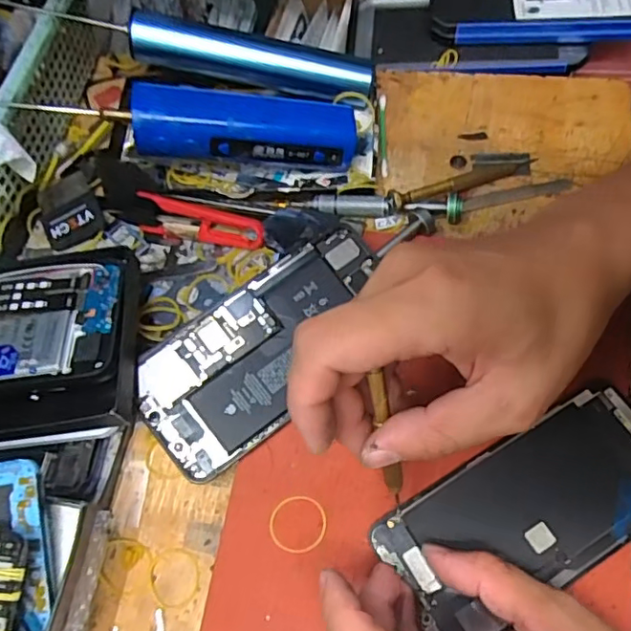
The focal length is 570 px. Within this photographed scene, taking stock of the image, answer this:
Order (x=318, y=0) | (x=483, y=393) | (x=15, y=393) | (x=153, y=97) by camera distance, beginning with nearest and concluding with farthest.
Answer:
(x=483, y=393) < (x=15, y=393) < (x=153, y=97) < (x=318, y=0)

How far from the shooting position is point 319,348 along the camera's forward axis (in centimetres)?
18.8

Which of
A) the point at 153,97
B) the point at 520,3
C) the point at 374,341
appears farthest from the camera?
the point at 520,3

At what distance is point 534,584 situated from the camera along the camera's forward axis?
224 millimetres

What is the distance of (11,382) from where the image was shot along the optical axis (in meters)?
0.294

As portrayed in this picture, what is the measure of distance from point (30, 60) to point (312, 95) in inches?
6.61

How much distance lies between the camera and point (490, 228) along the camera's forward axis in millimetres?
360

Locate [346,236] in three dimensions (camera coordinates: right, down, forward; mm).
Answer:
(20, -45, 338)

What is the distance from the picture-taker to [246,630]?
26.3 centimetres

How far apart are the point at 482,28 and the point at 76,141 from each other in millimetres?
302

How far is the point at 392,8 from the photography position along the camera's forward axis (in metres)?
0.481

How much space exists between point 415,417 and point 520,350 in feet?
0.157

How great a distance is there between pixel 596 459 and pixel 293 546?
162 mm

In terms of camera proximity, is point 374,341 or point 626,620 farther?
point 626,620

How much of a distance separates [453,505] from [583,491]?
0.066m

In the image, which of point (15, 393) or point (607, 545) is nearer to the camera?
point (607, 545)

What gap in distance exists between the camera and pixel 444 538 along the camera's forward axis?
0.270 metres

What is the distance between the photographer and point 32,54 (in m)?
0.370

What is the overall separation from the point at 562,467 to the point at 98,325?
251 millimetres

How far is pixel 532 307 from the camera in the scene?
0.194 meters

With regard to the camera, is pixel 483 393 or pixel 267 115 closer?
pixel 483 393

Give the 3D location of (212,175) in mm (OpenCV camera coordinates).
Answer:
(-66, -91, 397)

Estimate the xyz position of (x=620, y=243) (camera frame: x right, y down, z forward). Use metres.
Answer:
(0.121, -0.028, 0.217)
